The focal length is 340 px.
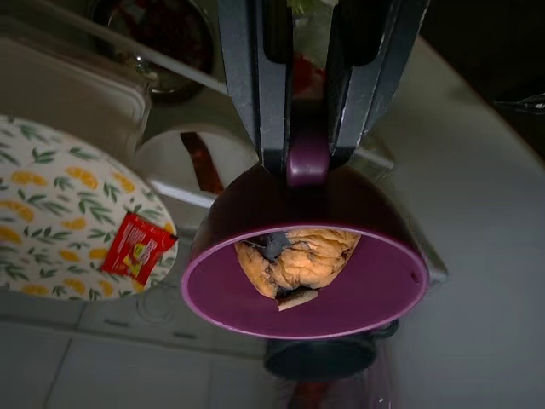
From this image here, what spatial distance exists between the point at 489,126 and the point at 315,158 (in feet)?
1.010

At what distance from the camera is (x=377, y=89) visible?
7.1 cm

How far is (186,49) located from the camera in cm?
49.8

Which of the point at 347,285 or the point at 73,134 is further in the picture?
the point at 73,134

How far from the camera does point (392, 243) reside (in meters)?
0.093

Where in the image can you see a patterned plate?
[60, 212]

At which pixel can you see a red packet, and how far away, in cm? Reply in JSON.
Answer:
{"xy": [133, 248], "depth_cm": 24.1}

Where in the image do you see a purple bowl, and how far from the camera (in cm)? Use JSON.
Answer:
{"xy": [307, 264], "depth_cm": 13.3}

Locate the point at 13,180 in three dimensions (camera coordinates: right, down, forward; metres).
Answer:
(-0.151, -0.018, 0.197)

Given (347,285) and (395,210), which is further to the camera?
(347,285)

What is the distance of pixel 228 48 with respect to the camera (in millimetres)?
67

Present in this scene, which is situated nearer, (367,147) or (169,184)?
(169,184)

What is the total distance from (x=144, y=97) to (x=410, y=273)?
227 millimetres

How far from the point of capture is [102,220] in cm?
22.0

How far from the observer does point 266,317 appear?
6.43 inches

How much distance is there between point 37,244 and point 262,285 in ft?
0.599

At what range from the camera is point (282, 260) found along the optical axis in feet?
0.440

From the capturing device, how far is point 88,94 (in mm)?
235

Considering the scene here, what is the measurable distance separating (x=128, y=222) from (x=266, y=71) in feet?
0.609

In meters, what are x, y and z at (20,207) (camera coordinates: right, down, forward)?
(-0.157, -0.002, 0.210)
